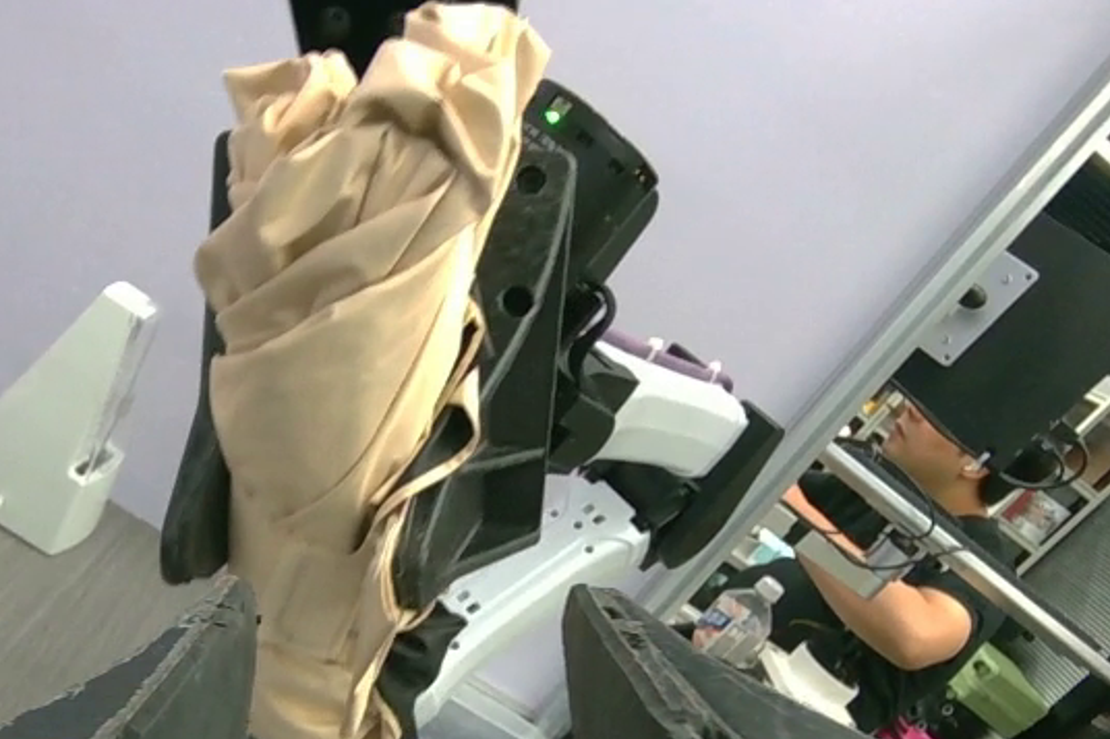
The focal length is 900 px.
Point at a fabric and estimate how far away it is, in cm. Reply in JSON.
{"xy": [373, 162], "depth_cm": 15.2}
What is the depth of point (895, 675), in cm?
140.1
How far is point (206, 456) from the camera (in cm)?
18.8
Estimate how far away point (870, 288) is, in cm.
74.4
